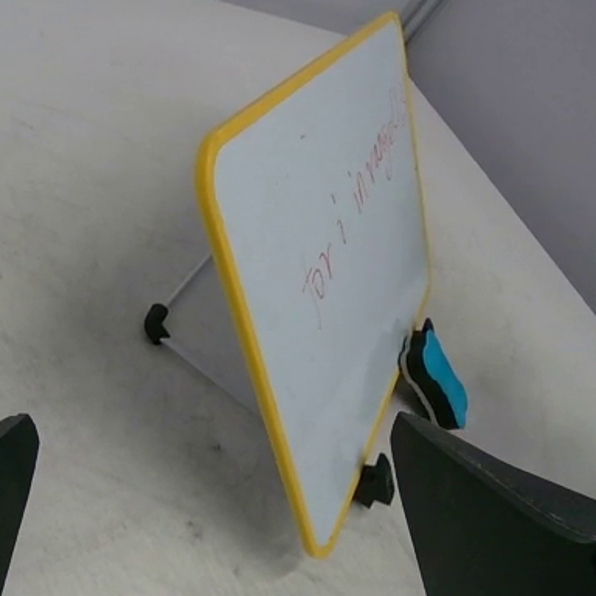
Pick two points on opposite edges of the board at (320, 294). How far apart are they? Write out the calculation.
Actual span ≈ 21.9 cm
Endpoints: (295, 75), (346, 511)
Span in the image = √((346 - 295)² + (511 - 75)²) = 439 px
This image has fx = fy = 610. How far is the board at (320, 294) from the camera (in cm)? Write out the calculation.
Distance from the camera = focal length · actual span / span in the image = 610 · 21.9 / 439 = 30.4 cm
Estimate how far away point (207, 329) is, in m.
0.382
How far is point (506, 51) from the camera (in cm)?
79.5
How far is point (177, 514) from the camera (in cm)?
30.2
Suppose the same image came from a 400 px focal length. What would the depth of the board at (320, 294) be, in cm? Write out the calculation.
Distance from the camera = focal length · actual span / span in the image = 400 · 21.9 / 439 = 20.0 cm
